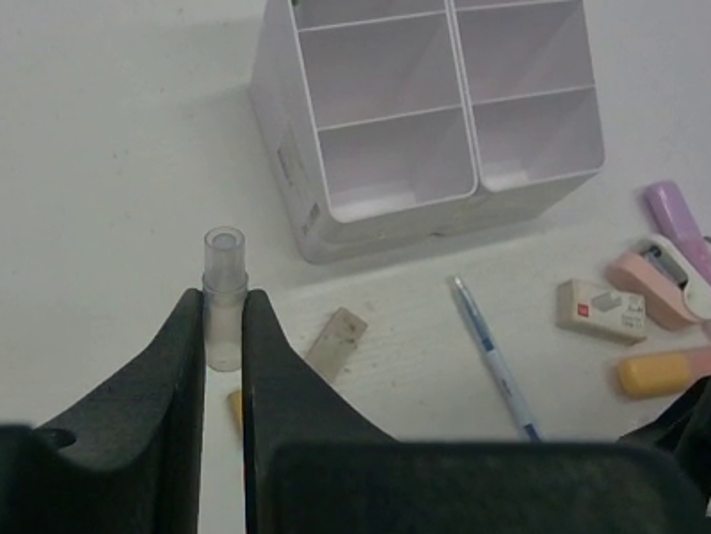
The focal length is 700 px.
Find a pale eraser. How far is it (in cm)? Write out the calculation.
Position in the image: (596, 310)
Edges: (557, 300), (643, 321)
Size in pixels = sqrt((643 - 557)^2 + (321 - 300)^2) = 89 px
Physical size: about 5.6 cm
Depth = focal length * physical size / size in pixels = 700 * 5.6 / 89 = 44.0 cm
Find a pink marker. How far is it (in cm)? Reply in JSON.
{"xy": [676, 223], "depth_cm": 48.5}
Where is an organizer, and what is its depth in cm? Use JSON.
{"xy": [418, 152], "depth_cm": 43.5}
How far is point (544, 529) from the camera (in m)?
0.035
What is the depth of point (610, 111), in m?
0.538
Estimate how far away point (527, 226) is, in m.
0.481
